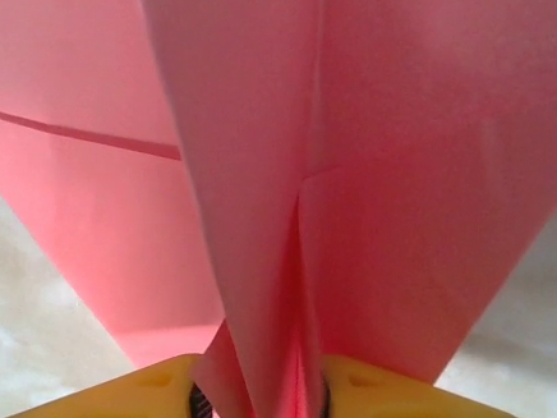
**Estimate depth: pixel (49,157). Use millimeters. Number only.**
105

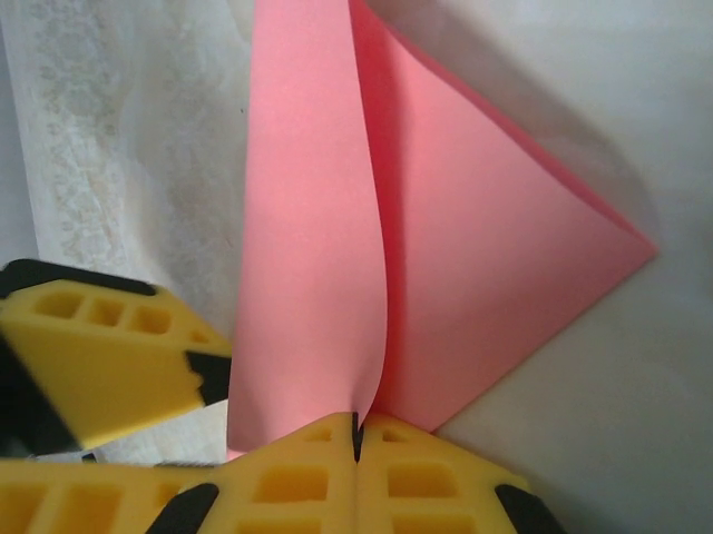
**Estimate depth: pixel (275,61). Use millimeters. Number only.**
86

